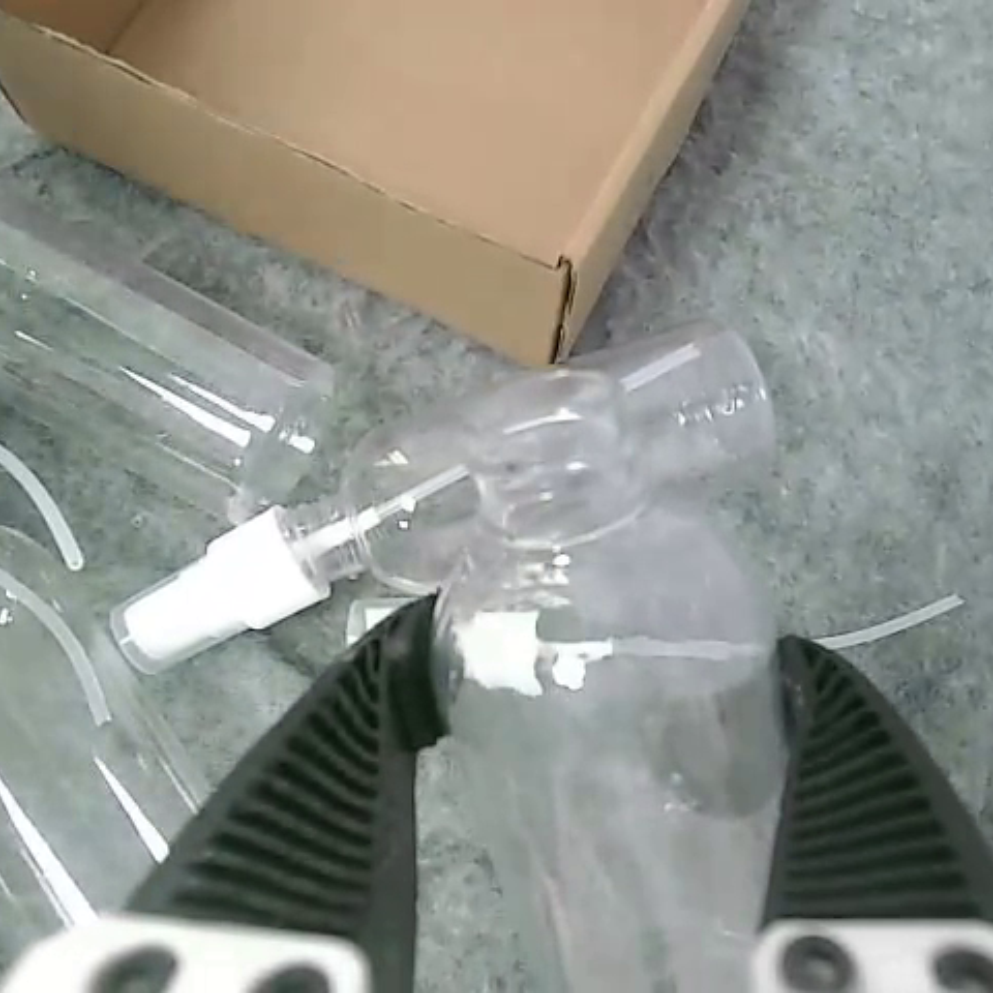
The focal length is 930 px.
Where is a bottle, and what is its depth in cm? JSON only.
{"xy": [605, 629], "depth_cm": 12.5}
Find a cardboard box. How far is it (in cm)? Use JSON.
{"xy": [462, 154], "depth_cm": 26.2}
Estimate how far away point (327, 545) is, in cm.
20.8
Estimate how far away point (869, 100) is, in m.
0.285
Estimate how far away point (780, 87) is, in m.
0.283
